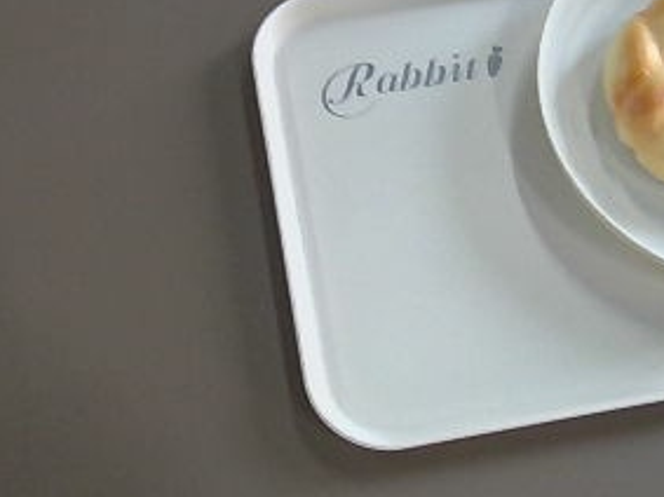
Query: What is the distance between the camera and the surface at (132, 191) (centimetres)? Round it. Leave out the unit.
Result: 48
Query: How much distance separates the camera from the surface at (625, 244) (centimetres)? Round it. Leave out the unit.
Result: 47
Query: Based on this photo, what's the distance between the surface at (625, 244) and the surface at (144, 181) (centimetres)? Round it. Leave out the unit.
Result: 21
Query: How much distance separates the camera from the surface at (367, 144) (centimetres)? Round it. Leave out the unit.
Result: 49
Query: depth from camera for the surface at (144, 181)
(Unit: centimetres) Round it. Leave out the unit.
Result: 48
